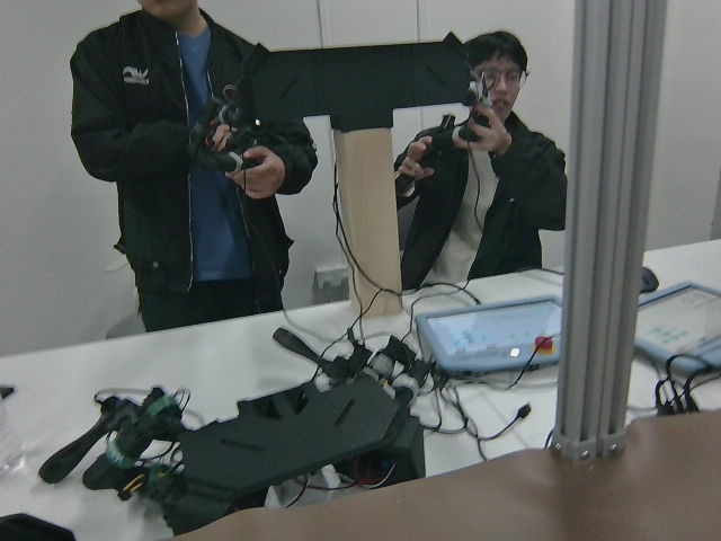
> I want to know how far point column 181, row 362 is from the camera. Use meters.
The depth is 1.069 meters.
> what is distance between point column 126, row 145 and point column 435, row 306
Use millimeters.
About 775 millimeters apart.
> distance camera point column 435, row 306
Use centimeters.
Point column 435, row 306 sits about 122.0 centimeters away.
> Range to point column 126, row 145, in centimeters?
I'd estimate 114.6 centimeters.
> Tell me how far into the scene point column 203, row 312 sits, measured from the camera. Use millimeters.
I'd say 1385 millimeters.
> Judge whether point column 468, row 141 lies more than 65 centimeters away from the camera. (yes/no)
Yes
